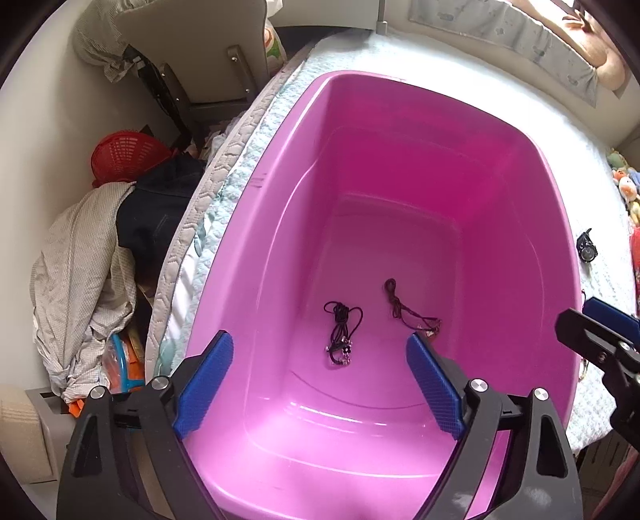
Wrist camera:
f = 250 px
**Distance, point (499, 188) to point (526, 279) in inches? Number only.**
4.8

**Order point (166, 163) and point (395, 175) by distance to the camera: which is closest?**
point (395, 175)

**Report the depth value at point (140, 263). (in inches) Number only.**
20.7

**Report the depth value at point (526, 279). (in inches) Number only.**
6.9

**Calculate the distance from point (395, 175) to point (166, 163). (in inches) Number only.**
26.6

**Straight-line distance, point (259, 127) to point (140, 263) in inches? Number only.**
18.1

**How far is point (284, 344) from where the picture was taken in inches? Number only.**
9.4

